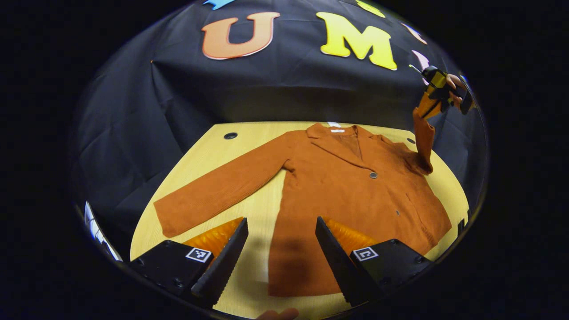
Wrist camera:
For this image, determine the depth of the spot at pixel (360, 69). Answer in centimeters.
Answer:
approximately 35.3 centimeters
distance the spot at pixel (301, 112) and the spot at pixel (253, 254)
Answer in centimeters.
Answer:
approximately 54.3 centimeters
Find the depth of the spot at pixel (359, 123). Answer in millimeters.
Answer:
approximately 554 millimeters
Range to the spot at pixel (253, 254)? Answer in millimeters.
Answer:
approximately 178 millimeters
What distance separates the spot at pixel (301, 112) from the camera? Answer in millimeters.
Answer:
approximately 533 millimeters
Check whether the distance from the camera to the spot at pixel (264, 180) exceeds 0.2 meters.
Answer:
yes
